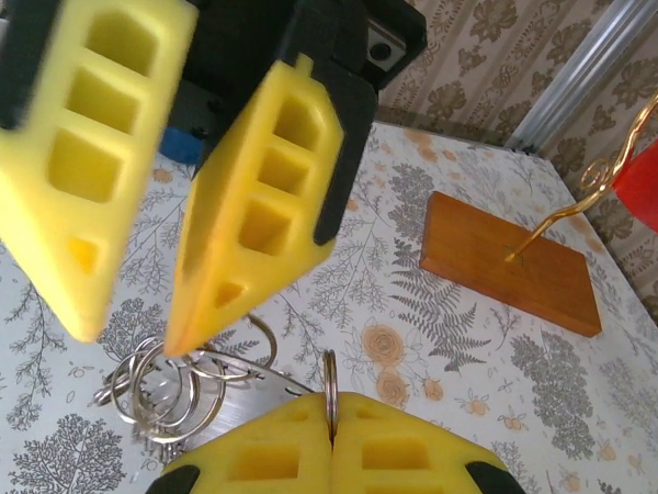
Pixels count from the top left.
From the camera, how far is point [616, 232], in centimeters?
Close to 61.2 cm.
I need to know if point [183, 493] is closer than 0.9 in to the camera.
No
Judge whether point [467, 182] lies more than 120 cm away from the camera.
No
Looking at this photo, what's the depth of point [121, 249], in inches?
Estimated at 3.0 in.
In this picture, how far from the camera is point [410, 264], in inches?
Around 18.2 in.
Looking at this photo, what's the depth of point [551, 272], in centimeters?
It's roughly 50.0 cm from the lens.
